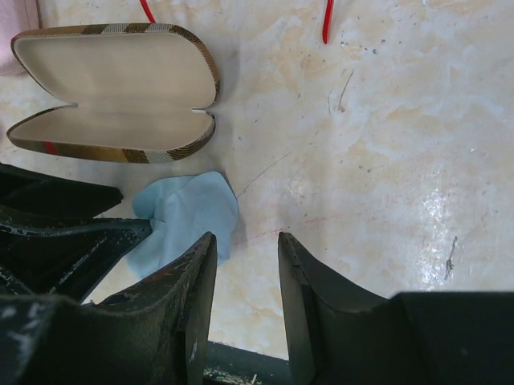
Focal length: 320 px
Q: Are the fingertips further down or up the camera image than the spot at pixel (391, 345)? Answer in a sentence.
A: The fingertips are further up in the camera image.
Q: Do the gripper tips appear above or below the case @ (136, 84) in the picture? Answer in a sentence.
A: The gripper tips appear below the case @ (136, 84) in the picture.
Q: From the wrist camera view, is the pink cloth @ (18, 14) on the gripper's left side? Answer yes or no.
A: Yes
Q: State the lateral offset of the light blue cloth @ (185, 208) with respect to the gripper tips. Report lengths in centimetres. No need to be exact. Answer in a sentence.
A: The left-right offset of the light blue cloth @ (185, 208) with respect to the end effector is 5 cm to the left.
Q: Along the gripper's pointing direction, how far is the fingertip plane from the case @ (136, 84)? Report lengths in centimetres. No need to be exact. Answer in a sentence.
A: Measured along the approach axis, the fingertips are short of the case @ (136, 84) by 15 cm.
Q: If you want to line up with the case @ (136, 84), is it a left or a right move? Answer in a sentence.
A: In this image, the case @ (136, 84) sits on the gripper's left.
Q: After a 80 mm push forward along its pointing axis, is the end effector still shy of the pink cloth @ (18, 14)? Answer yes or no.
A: Yes
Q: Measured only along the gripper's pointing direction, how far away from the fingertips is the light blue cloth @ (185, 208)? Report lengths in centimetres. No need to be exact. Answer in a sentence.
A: Along the gripper's pointing direction, the light blue cloth @ (185, 208) lies ahead of the fingertips by 6 cm.
